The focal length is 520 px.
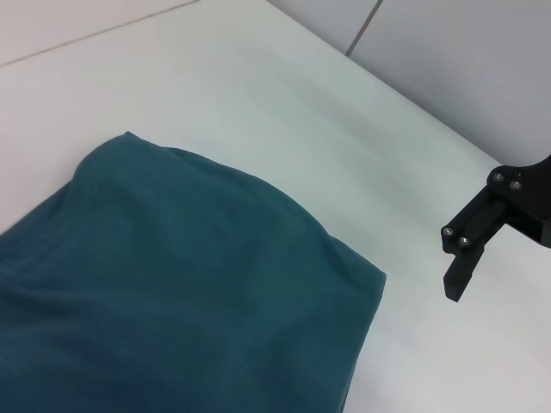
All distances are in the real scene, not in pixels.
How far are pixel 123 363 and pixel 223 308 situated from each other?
63 millimetres

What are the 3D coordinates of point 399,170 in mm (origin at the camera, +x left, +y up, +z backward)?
(-143, 43, -580)

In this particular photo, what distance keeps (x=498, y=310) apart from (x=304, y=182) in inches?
8.34

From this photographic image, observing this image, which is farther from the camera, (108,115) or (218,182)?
(108,115)

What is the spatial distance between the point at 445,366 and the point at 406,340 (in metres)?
0.035

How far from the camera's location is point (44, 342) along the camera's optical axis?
253 mm

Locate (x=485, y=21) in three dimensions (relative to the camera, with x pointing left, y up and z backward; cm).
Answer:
(-25.7, 22.5, -63.2)

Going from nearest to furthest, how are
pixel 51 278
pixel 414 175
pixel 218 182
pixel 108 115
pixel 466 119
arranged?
pixel 51 278 < pixel 218 182 < pixel 108 115 < pixel 414 175 < pixel 466 119

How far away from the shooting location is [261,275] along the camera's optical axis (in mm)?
321

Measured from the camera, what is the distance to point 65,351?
0.251m

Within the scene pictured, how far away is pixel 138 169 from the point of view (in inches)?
13.78

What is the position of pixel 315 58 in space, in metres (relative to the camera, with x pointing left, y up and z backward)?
(-0.060, 0.197, -0.686)

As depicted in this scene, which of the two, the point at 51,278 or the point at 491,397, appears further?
the point at 491,397

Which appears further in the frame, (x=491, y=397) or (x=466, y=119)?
(x=466, y=119)

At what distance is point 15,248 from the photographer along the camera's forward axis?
0.310m

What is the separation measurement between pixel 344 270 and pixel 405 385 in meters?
0.094

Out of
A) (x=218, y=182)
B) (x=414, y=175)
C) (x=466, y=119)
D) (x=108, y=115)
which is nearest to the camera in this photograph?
(x=218, y=182)

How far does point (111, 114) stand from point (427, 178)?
35.0 cm

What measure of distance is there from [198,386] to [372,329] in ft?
0.588

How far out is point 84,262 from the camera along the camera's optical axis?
29.9cm

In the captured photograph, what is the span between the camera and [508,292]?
0.508m

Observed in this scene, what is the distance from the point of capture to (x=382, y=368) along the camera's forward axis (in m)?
0.376

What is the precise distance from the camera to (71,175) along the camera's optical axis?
1.223 ft
